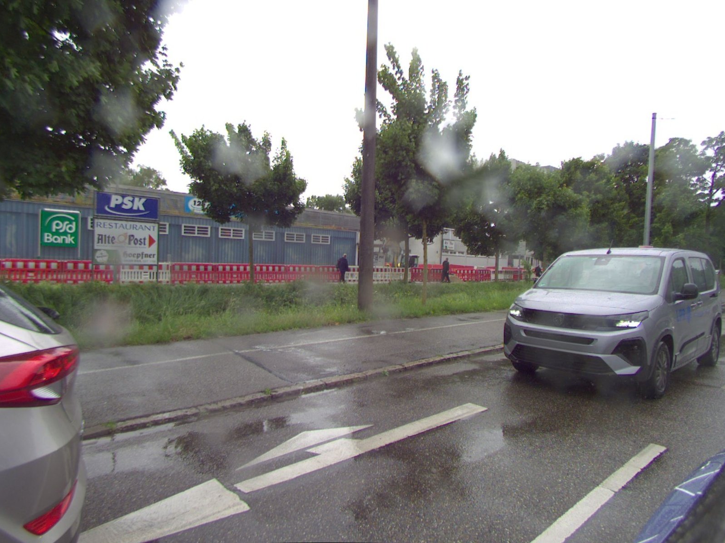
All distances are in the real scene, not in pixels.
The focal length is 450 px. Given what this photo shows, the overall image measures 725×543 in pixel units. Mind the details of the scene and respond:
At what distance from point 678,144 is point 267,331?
45601 millimetres

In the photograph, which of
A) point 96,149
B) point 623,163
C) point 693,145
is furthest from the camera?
point 623,163

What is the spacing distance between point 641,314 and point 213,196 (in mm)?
15105

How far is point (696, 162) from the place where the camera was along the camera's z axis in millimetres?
37986

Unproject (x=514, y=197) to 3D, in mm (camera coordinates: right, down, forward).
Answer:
(6491, -3048, 19890)

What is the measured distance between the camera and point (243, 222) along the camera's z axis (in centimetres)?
1876

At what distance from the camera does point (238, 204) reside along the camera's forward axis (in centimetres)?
1762

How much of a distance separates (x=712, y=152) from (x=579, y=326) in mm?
41439

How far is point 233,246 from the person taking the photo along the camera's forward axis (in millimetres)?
34322

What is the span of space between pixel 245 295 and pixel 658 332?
1337 cm

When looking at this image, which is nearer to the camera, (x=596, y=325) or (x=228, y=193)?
(x=596, y=325)

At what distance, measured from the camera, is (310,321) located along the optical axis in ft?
32.2

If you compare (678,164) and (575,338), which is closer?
(575,338)

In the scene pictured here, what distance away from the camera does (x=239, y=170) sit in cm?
1735

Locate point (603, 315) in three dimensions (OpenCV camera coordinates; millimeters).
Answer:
(2748, 485, 5393)

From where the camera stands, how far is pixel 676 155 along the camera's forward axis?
39134 mm

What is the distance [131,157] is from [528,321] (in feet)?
23.0

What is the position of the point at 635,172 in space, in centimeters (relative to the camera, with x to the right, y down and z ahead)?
(2913, -1024, 5055)

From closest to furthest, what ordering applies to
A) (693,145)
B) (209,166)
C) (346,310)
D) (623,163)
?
(346,310) < (209,166) < (693,145) < (623,163)

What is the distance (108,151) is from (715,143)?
156 ft

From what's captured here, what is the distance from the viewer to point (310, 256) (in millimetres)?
39638

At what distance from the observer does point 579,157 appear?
124 ft

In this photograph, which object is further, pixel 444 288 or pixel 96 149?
pixel 444 288
